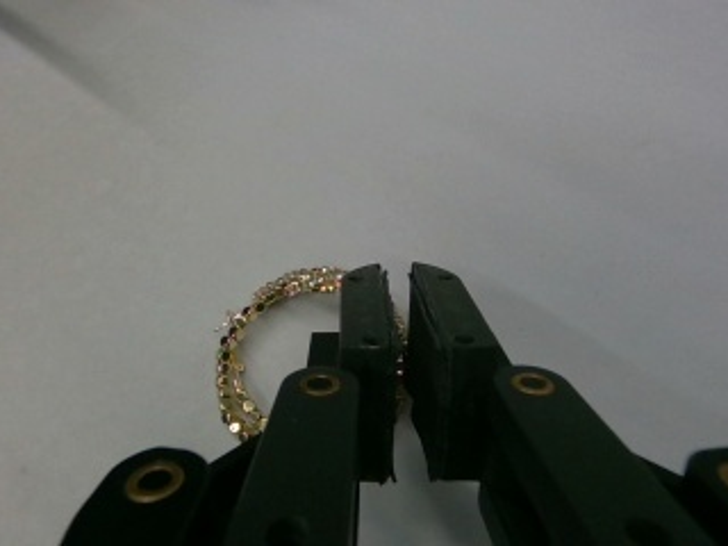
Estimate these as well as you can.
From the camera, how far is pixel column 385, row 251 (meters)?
~0.130 meters.

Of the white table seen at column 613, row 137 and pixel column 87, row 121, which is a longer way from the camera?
Pixel column 87, row 121.

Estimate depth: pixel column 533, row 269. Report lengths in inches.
~4.8 inches.

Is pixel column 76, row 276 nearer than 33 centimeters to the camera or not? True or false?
True.

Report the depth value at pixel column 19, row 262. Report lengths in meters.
~0.143 meters.

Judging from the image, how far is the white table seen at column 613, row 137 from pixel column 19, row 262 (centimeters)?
~17.6 centimeters.

